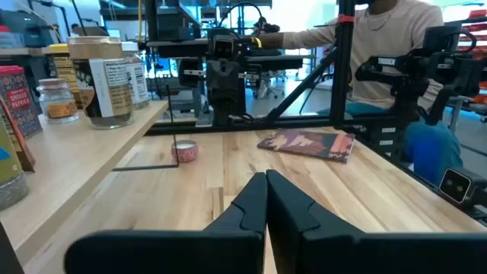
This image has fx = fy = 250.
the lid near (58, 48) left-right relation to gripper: left
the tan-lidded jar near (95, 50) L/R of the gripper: left
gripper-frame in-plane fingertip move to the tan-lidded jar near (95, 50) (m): 0.202 left, then 0.056 up
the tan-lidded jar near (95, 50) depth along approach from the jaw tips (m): 0.233
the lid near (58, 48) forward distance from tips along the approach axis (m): 0.314
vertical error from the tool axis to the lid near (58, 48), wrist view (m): 0.059 up
